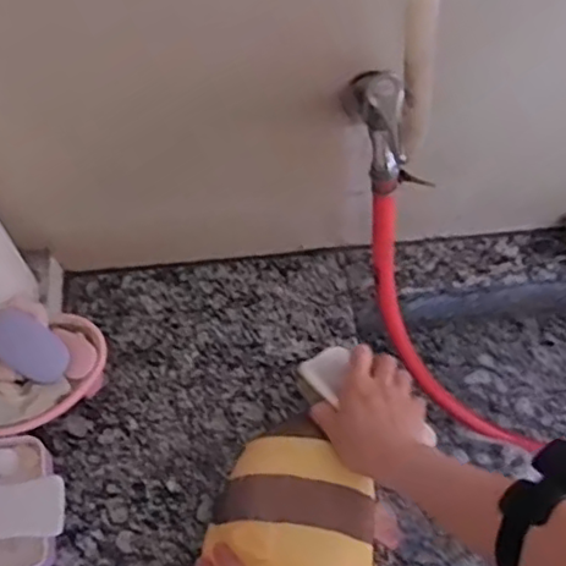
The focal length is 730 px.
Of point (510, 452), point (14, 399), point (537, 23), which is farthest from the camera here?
point (537, 23)

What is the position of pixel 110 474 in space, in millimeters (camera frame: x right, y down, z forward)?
(-169, 187, 691)

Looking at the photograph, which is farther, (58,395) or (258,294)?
(258,294)

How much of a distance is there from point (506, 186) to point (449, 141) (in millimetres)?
116

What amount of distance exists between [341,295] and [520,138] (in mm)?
450

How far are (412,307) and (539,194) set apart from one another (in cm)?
33.0

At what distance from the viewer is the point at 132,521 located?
671mm

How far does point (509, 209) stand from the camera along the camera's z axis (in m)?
1.156

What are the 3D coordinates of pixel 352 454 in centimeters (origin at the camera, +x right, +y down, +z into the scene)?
(6.1, 15.0, 62.7)

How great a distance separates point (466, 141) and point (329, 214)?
0.421 metres

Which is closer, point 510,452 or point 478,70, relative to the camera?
point 510,452

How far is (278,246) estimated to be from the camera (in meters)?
0.813

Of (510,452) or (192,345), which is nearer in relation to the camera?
(192,345)

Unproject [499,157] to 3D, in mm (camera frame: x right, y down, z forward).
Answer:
(313, -178, 1111)

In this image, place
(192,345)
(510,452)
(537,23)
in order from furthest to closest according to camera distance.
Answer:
1. (537,23)
2. (510,452)
3. (192,345)

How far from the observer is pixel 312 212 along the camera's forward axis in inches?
29.93

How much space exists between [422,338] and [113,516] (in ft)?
1.506

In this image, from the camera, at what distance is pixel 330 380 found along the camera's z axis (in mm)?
684

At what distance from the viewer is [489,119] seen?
1.081 m

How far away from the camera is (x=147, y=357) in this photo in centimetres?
75.0

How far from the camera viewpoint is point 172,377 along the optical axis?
2.429 feet

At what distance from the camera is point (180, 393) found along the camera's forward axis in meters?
0.733

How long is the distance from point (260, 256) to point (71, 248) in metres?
0.201
